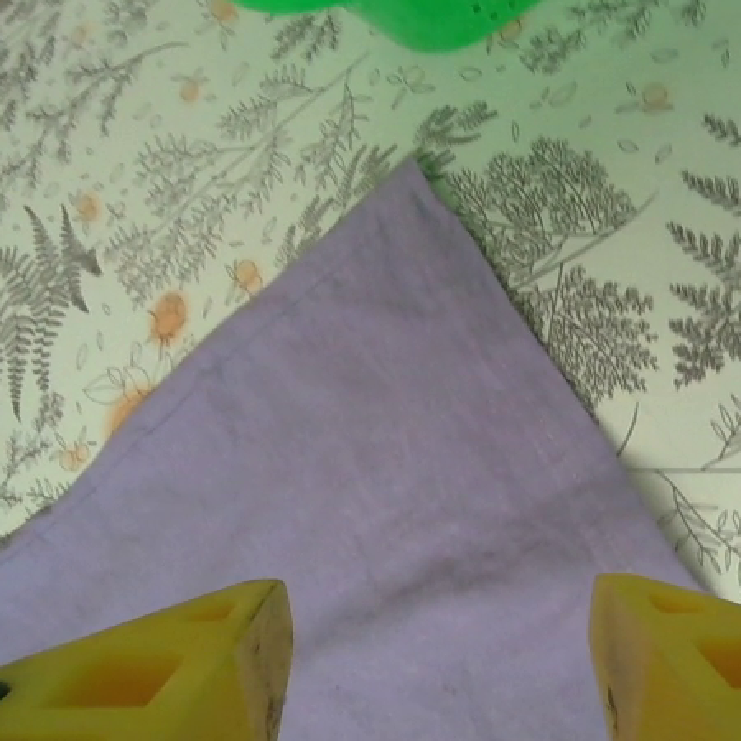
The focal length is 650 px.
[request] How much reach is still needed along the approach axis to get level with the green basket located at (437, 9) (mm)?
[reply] 168
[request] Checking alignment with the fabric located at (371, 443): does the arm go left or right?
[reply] left
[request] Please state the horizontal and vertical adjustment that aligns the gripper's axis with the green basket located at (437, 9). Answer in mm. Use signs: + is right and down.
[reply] [1, -88]
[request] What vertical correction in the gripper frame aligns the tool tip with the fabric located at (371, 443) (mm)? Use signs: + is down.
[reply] 61
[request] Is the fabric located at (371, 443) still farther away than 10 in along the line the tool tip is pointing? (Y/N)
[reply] N
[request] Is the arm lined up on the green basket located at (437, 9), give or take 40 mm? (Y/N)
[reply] N
